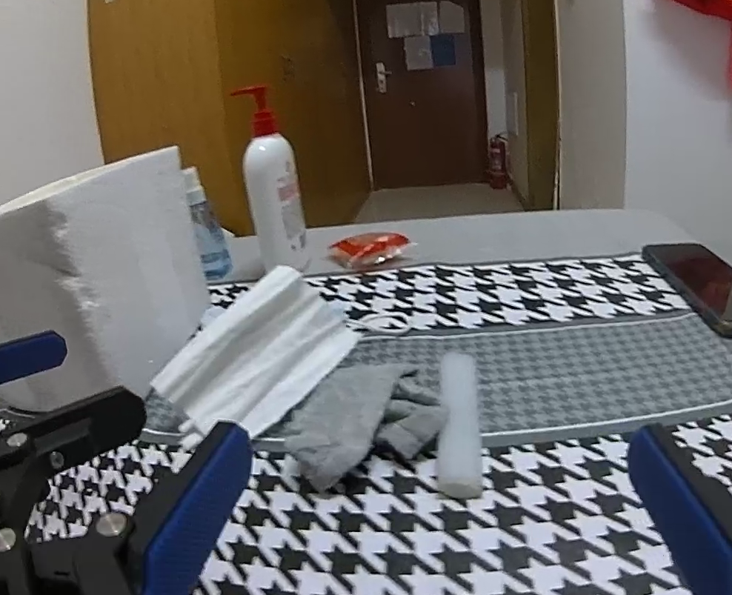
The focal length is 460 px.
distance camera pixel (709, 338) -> Around 25.9 centimetres.
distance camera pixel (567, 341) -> Around 29.4 centimetres.
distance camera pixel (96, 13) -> Around 126.0 centimetres.
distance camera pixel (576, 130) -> Around 162.7 centimetres.
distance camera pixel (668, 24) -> Around 92.0 centimetres.
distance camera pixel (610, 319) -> Around 30.7 centimetres.
